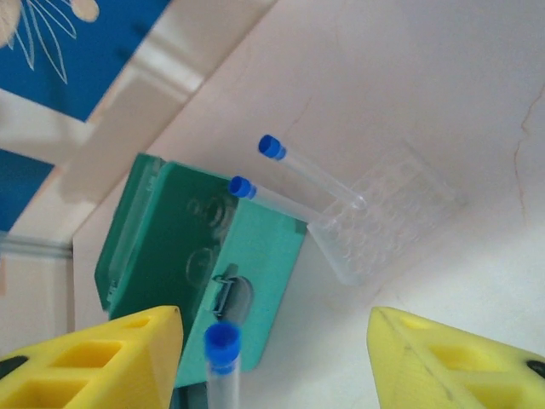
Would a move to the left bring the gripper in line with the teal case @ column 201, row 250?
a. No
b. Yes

b

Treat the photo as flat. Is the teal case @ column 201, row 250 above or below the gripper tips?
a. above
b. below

a

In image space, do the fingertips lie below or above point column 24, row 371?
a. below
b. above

b

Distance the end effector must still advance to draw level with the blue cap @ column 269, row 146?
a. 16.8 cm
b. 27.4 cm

a

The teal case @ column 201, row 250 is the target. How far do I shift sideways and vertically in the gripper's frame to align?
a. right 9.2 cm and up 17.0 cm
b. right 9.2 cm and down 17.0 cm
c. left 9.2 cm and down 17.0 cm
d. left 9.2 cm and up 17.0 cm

c

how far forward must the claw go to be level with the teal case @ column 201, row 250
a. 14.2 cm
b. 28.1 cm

b

